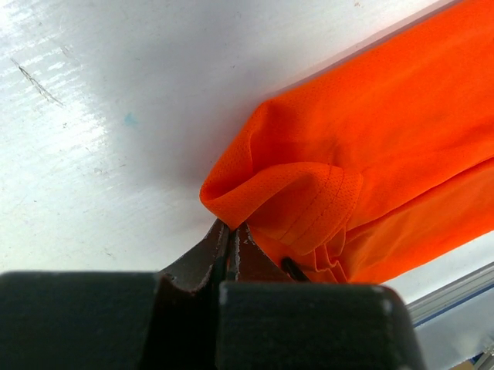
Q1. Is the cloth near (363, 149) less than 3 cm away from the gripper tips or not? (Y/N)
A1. N

